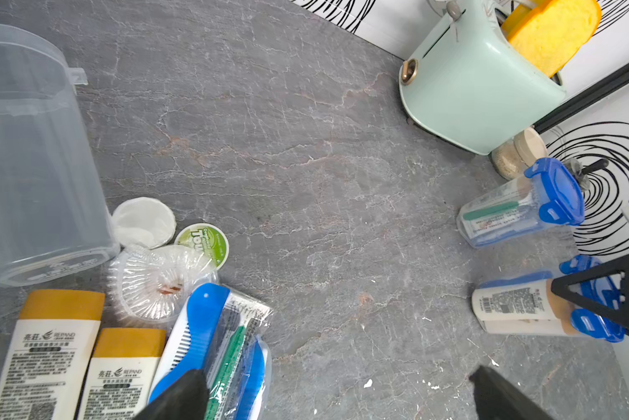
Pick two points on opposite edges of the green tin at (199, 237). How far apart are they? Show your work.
Real span ≈ 4.5 cm
Endpoints: (184, 228), (227, 255)
Span in the image = √((227 − 184)² + (255 − 228)²) = 51 px
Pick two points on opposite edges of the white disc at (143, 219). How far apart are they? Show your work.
Real span ≈ 4.2 cm
Endpoints: (143, 196), (143, 246)
Span in the image = 246 − 196 = 50 px
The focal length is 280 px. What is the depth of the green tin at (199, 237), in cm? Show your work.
Depth = focal length × real span / span in the image = 280 × 4.5 / 51 = 24.7 cm
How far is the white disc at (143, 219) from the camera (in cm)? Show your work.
Depth = focal length × real span / span in the image = 280 × 4.2 / 50 = 23.5 cm
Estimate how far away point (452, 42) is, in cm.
39.1
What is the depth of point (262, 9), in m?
0.407
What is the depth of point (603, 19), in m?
0.554
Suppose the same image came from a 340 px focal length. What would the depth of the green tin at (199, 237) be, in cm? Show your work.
Depth = focal length × real span / span in the image = 340 × 4.5 / 51 = 30.0 cm
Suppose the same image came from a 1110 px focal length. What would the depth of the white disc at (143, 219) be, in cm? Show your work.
Depth = focal length × real span / span in the image = 1110 × 4.2 / 50 = 93.2 cm
